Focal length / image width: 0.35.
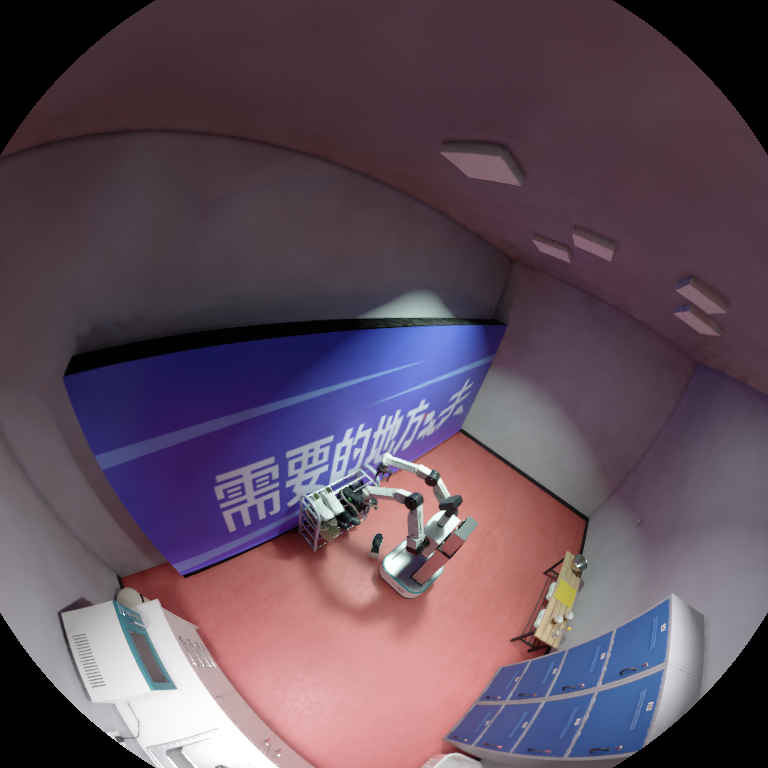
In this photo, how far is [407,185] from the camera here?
1.33 metres

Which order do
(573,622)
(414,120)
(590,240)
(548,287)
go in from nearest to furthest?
(414,120), (590,240), (573,622), (548,287)

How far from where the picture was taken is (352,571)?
6.919ft

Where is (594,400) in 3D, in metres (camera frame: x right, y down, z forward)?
(2.932, 0.230, 2.951)

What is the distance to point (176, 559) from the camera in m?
1.32

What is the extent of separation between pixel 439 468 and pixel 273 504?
248.1 cm

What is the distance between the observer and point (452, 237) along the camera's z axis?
2148mm

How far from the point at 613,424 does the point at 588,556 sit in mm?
1842

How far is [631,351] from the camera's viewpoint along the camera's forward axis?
2463mm

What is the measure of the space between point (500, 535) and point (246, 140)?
418.5 cm

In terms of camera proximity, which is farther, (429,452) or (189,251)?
(429,452)

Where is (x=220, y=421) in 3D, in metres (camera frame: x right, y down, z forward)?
(-0.845, 0.194, 1.208)

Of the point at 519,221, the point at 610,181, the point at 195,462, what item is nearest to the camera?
the point at 610,181

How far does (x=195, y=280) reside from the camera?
971 mm

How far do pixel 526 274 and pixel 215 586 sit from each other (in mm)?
5145

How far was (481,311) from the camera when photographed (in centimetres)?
340.5

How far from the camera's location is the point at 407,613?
1.82 meters

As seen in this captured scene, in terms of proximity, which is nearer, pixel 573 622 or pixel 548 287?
pixel 573 622

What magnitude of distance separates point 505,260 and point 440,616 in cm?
427.4

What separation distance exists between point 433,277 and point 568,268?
1.35m

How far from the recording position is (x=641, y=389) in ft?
7.96

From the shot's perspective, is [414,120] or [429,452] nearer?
[414,120]

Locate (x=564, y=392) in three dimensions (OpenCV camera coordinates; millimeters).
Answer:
(2581, 122, 3256)
